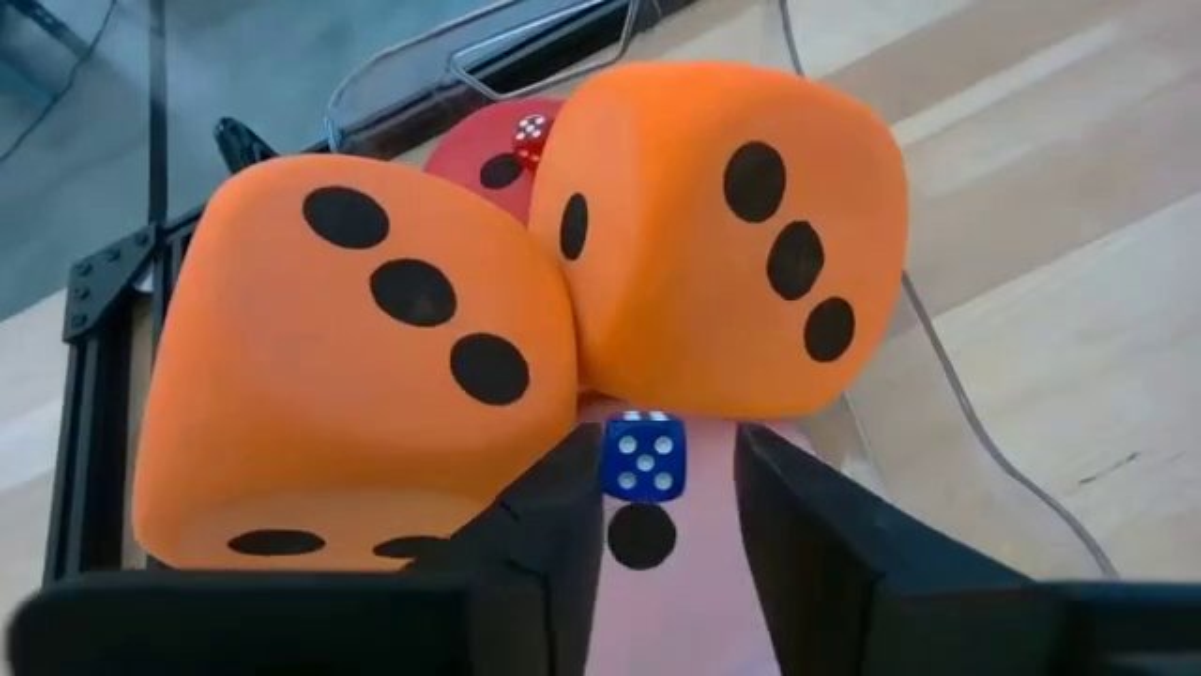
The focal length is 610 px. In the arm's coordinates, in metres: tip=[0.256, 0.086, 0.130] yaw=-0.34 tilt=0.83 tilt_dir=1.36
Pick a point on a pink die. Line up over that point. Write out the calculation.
Pink die: at (685, 583)
Going straight down, the gripper lands at: (662, 449)
Error right in the picture ≈ 0.002 m
Error up in the picture ≈ -0.018 m
Picture right, in the arm's axes = (cos(yaw), sin(yaw)) = (cos(-0.34), sin(-0.34)) = (0.943, -0.333)
Picture up, in the arm's axes = (-sin(yaw), cos(yaw)) = (0.333, 0.943)
Move = error right × picture right + error up × picture up = 0.002 × (0.943, -0.333) + (-0.018) × (0.333, 0.943) = (-0.004, -0.018) m
Target = tip + move = (0.256, 0.086) + (-0.004, -0.018) = (0.252, 0.068) m
Distance to move = √((-0.004)² + (-0.018)²) = 0.018 m
Lined up before the move (within 0.02 m)? 0.018 < 0.02, so yes
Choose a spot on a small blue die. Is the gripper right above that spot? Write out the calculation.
Small blue die: at (646, 457)
Going straight down, the gripper lands at: (662, 449)
Error right in the picture ≈ -0.002 m
Error up in the picture ≈ -0.003 m
Picture right, in the arm's axes = (cos(yaw), sin(yaw)) = (cos(-0.34), sin(-0.34)) = (0.943, -0.333)
Picture up, in the arm's axes = (-sin(yaw), cos(yaw)) = (0.333, 0.943)
Move = error right × picture right + error up × picture up = -0.002 × (0.943, -0.333) + (-0.003) × (0.333, 0.943) = (-0.003, -0.002) m
Target = tip + move = (0.256, 0.086) + (-0.003, -0.002) = (0.253, 0.084) m
Distance to move = √((-0.003)² + (-0.002)²) = 0.004 m
Lined up (within 0.02 m)? 0.004 < 0.02, so yes
